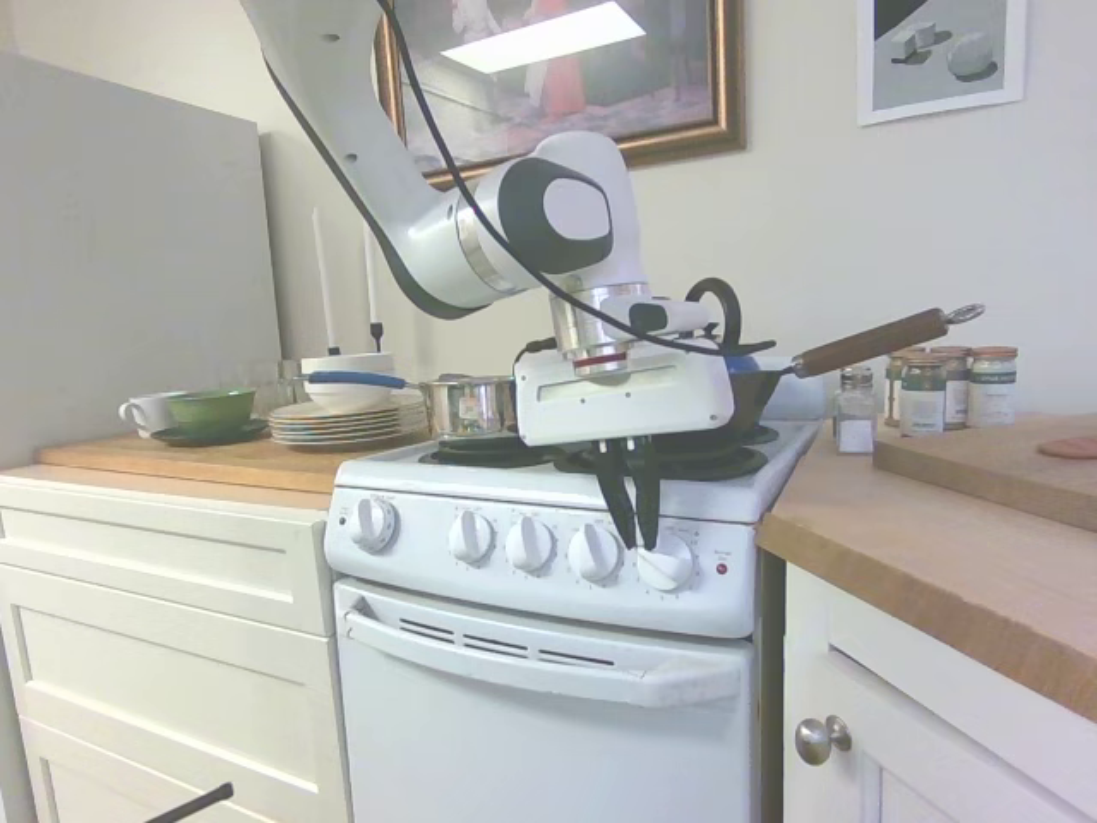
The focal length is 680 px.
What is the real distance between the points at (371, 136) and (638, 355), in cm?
26.3
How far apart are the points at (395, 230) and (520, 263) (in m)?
0.12
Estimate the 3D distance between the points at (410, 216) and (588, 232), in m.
0.15
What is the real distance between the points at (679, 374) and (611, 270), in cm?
10.0
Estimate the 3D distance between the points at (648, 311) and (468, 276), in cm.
14.1
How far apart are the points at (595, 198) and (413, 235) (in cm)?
14.5
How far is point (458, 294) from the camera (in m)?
0.54
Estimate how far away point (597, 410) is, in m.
0.58
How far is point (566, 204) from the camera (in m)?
0.48
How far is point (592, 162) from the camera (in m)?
0.54
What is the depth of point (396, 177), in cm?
53.0
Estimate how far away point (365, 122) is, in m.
0.51
